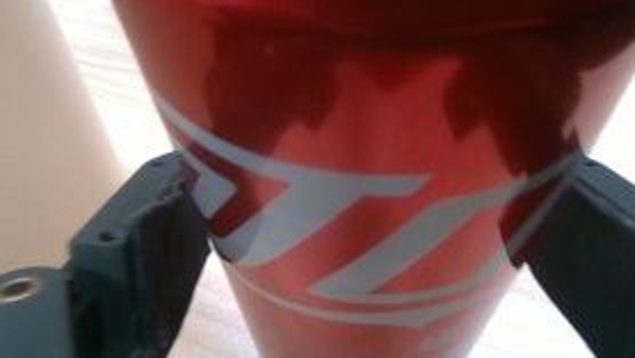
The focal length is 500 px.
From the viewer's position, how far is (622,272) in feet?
0.237

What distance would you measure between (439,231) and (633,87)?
0.225 m

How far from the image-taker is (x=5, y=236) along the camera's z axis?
0.109m

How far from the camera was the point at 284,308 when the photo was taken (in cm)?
5.7

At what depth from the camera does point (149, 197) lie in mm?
78

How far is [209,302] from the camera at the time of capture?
0.551 feet

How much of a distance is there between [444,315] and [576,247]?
32 mm

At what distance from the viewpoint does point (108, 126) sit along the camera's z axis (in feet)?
0.719

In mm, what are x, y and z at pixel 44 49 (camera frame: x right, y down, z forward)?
(-59, -28, 105)

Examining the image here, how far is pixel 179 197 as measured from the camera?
0.268ft

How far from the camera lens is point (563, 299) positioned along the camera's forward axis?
8.6cm

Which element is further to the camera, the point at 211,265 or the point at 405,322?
the point at 211,265

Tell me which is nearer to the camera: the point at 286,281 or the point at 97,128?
the point at 286,281

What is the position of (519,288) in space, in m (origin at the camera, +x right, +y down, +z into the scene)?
(0.067, 0.036, 0.166)

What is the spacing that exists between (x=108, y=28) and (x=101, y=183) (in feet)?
0.523

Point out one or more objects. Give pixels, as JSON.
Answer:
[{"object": "red aluminium drink can", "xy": [384, 156]}]

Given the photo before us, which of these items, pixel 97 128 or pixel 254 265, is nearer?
pixel 254 265
